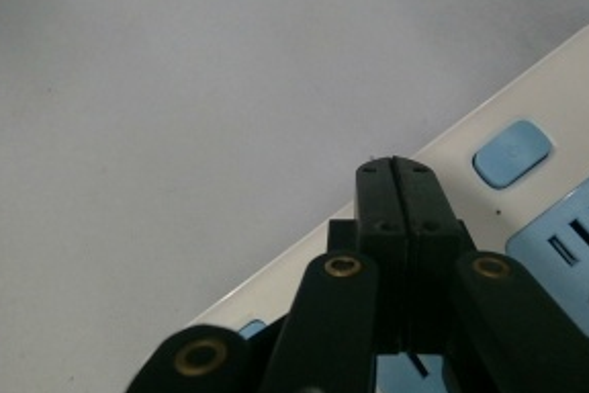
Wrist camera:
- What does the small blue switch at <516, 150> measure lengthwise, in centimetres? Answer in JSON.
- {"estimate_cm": 1.9}
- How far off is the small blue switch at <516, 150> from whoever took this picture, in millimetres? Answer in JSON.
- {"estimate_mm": 112}
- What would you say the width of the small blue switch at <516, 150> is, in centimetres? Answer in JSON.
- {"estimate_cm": 1.2}
